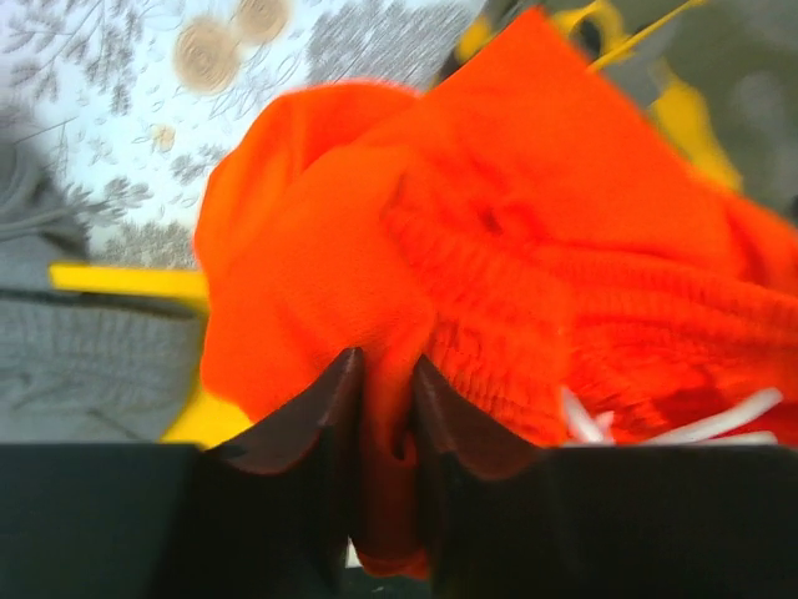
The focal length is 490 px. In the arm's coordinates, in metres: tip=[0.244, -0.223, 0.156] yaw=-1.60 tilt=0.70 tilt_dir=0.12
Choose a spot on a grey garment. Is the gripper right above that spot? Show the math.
Grey garment: at (43, 233)
Going straight down, the gripper lands at: (384, 363)
Gap right in the picture ≈ -0.215 m
Gap up in the picture ≈ 0.033 m
Picture right, in the arm's axes = (cos(yaw), sin(yaw)) = (cos(-1.60), sin(-1.60)) = (-0.029, -1.000)
Picture up, in the arm's axes = (-sin(yaw), cos(yaw)) = (1.000, -0.029)
Move = gap right × picture right + gap up × picture up = -0.215 × (-0.029, -1.000) + 0.033 × (1.000, -0.029) = (0.039, 0.214) m
Target = tip + move = (0.244, -0.223) + (0.039, 0.214) = (0.283, -0.009) m
Length of the move = √(0.039² + 0.214²) = 0.218 m
Lined up (within 0.02 m)? 0.218 ≥ 0.02, so no
